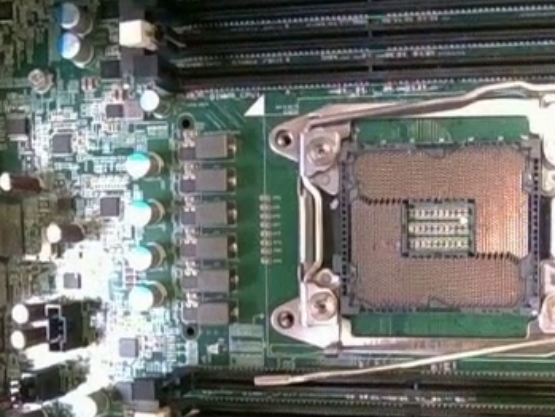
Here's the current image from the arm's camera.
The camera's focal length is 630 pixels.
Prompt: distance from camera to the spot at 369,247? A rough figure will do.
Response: 19 cm.

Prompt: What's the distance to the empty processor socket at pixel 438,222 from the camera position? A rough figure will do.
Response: 18 cm.

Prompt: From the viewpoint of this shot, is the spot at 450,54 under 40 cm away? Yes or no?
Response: Yes.

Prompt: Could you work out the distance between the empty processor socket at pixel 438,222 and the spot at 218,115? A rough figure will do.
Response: 8 cm.

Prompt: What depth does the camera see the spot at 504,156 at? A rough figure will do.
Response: 18 cm.

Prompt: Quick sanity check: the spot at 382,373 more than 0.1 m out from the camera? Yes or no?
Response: Yes.

